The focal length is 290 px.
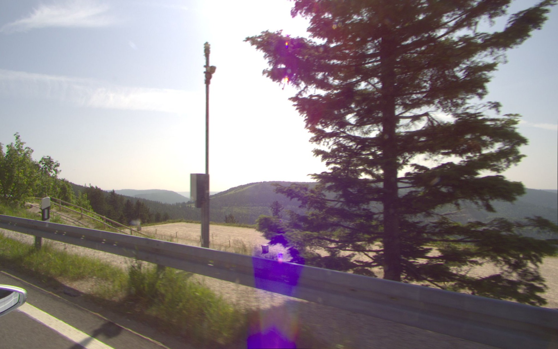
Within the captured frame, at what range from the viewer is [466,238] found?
5945 mm

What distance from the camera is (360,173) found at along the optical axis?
1005 cm

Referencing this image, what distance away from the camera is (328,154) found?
30.1 ft

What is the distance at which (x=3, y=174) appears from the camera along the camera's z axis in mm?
17272

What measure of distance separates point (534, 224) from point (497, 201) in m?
1.23

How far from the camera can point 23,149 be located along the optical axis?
18579 mm

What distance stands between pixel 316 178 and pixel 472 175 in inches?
123

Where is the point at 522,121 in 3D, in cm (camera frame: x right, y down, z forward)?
(551, -127, 646)

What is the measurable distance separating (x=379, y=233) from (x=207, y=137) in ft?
18.6

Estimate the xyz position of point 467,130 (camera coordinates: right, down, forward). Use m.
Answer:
(3.18, -0.80, 4.82)

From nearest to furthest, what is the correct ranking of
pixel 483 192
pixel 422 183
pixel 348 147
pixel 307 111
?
pixel 483 192 < pixel 422 183 < pixel 307 111 < pixel 348 147

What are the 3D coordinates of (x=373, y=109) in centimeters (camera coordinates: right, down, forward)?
(207, -148, 627)

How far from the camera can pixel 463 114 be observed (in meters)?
5.76

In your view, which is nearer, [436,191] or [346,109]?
[436,191]

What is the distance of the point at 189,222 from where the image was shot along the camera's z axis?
7856cm

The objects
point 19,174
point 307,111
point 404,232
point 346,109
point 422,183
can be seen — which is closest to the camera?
point 422,183

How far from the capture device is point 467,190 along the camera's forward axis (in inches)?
186

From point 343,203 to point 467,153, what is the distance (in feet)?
11.5

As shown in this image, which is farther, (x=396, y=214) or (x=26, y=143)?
(x=26, y=143)

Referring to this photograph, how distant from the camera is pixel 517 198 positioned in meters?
4.55

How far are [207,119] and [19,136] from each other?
19.4 metres

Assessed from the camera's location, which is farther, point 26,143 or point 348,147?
point 26,143

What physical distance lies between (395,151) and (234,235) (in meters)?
51.3
